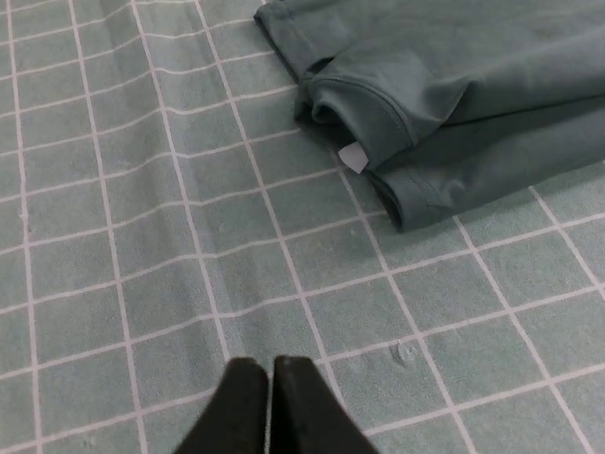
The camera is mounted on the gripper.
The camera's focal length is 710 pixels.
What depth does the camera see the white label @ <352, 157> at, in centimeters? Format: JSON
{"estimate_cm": 39.7}
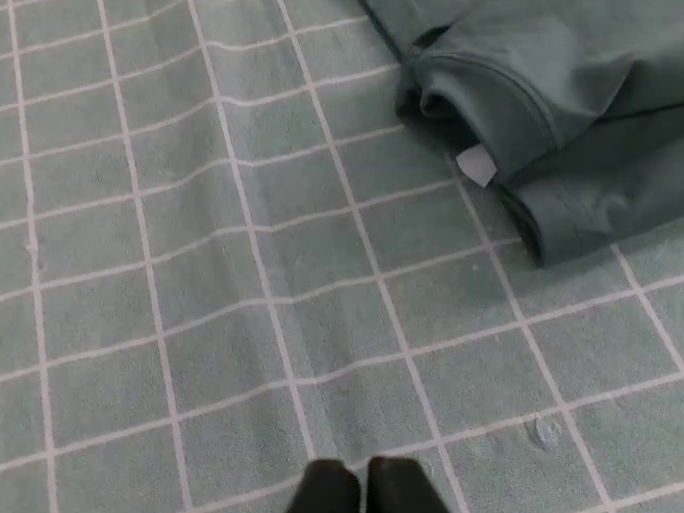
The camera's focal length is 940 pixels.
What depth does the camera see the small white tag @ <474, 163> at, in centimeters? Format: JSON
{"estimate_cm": 38.8}
